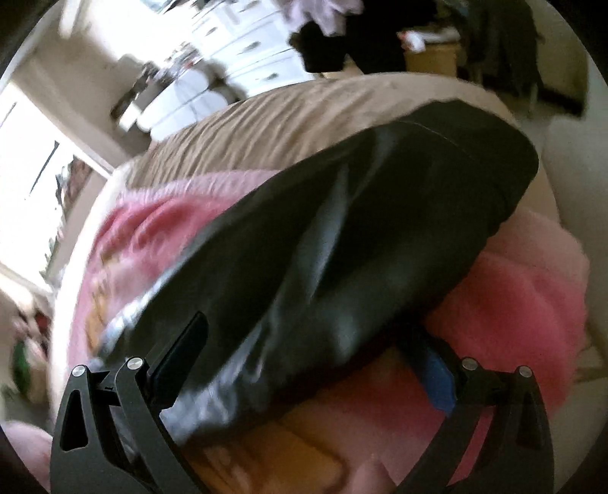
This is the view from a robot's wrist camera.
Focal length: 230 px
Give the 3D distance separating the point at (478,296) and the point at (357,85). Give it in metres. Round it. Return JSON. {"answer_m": 0.20}
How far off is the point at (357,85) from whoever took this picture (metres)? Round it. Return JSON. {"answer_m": 0.18}
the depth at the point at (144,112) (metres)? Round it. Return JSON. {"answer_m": 1.32}
